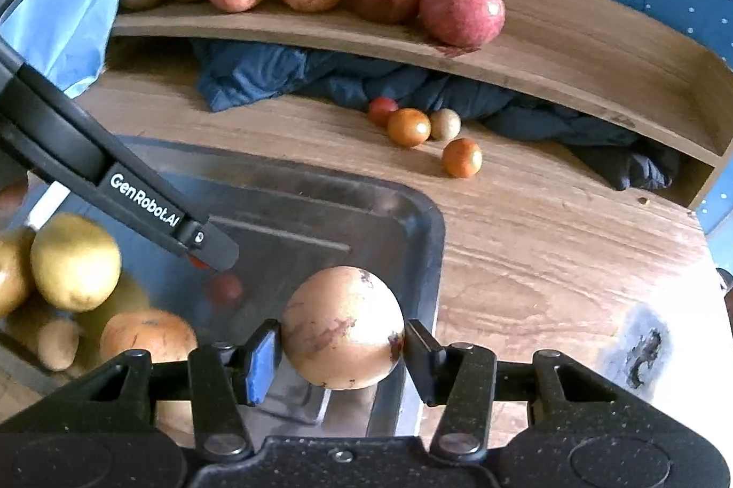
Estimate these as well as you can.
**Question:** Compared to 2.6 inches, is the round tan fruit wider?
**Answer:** no

